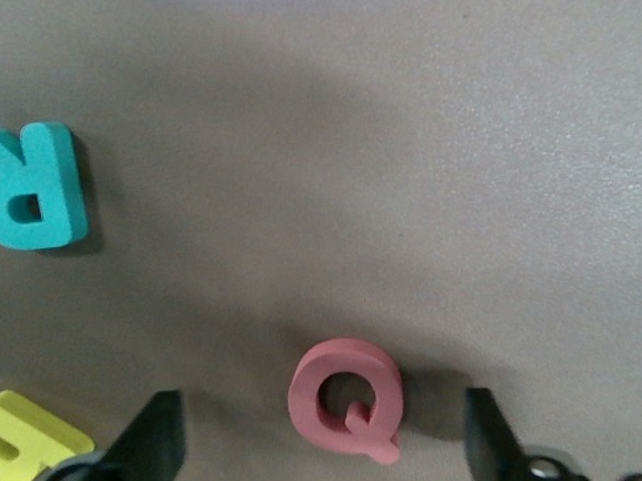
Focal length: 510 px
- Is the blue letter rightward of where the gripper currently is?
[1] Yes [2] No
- [2] No
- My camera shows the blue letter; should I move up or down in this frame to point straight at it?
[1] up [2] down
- [1] up
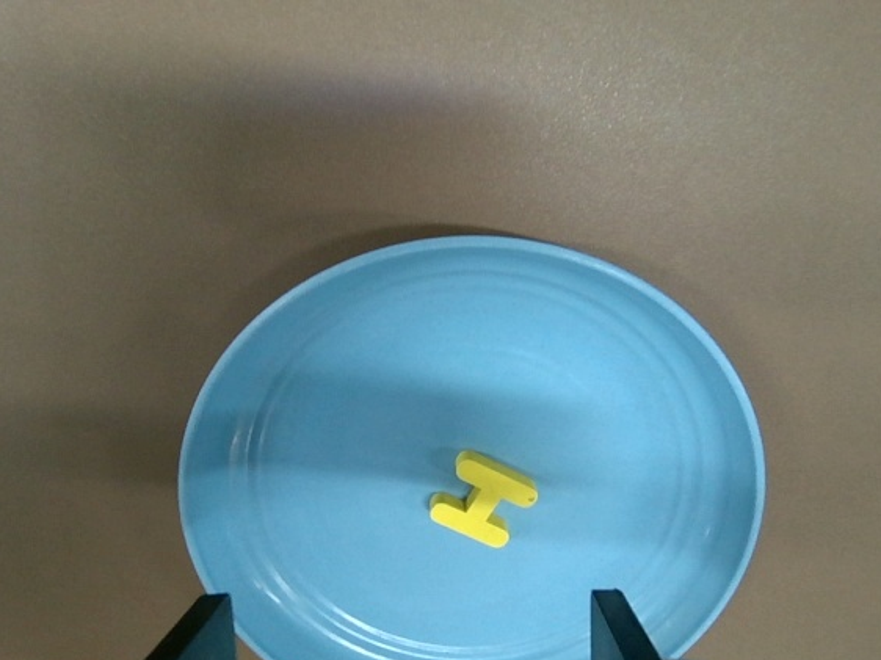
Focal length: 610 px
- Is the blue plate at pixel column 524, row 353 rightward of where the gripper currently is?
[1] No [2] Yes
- [2] Yes
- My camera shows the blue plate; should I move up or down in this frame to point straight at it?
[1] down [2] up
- [2] up
